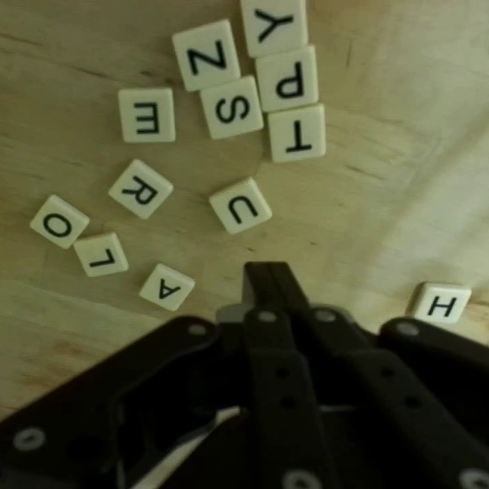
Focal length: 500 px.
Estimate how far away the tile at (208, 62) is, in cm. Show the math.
Actual size ≈ 1.9 cm
Edge pixels: (199, 27), (215, 85)
Size in the image = √((215 - 199)² + (85 - 27)²) = 60 px
Distance = focal length · actual size / size in the image = 500 · 1.9 / 60 = 15.8 cm
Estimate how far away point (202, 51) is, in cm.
16.0
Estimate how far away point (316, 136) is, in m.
0.173
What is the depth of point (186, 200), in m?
0.197
